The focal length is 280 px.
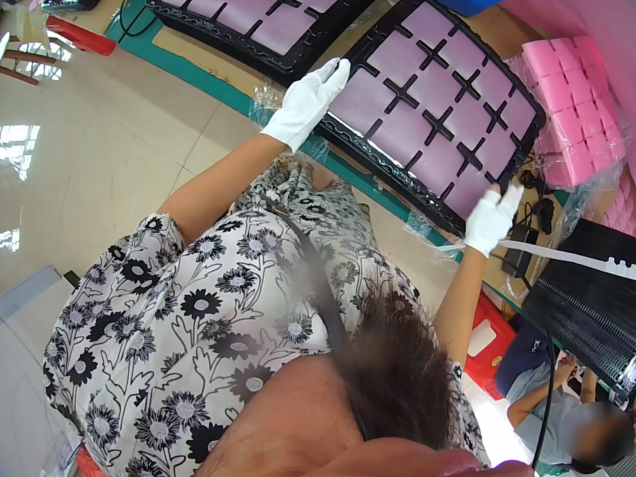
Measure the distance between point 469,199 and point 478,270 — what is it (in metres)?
0.139

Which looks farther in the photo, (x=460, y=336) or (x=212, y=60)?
(x=212, y=60)

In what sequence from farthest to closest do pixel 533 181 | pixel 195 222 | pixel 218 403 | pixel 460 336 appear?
pixel 533 181
pixel 460 336
pixel 195 222
pixel 218 403

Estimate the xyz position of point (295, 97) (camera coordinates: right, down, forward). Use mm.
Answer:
(-33, -181, 322)

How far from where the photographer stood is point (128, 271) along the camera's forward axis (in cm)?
17.7

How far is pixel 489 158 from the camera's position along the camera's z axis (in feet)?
1.383

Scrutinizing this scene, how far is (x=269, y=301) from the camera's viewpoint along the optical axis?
0.180m

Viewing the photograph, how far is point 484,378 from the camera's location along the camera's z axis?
1.036 m

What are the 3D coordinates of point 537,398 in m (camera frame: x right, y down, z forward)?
(0.911, 0.691, 0.741)

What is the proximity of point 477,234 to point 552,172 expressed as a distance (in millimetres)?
384

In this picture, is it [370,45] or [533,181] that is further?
[533,181]

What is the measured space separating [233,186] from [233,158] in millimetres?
35

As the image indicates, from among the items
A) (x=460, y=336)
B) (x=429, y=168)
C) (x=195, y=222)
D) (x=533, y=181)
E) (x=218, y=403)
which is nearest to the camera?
(x=218, y=403)

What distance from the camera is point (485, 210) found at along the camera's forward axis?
1.204ft

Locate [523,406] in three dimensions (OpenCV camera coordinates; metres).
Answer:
(0.826, 0.703, 0.738)

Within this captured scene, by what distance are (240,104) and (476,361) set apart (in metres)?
1.508

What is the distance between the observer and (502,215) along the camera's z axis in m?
0.365

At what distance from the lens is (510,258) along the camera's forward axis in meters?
0.566

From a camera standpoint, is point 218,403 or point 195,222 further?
point 195,222

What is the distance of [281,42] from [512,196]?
1.532 ft

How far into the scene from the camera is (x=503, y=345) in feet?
3.623

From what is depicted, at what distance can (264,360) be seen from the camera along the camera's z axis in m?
0.137

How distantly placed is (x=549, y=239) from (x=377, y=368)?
783 millimetres
